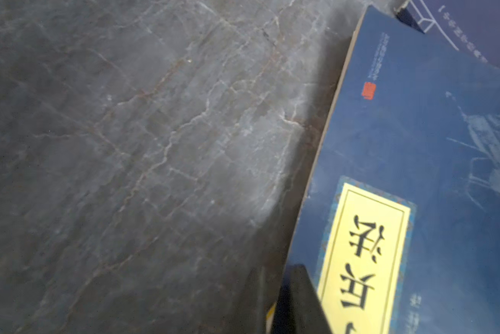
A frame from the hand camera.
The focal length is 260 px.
Q1. Would the book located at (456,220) survive a crop that discards everything to the right of the gripper?
A1. no

Q2. To set a cup down right next to the book, which side of the image should it go on, right or left?
A2. right

